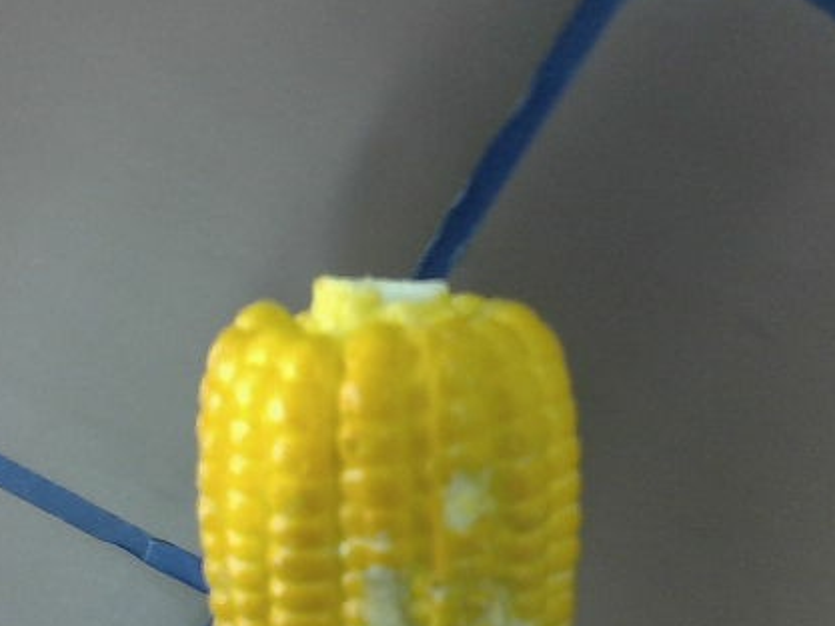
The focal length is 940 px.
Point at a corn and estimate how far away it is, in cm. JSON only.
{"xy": [389, 437], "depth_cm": 11.7}
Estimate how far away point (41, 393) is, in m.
0.264
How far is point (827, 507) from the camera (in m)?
0.270
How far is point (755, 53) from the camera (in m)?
0.234
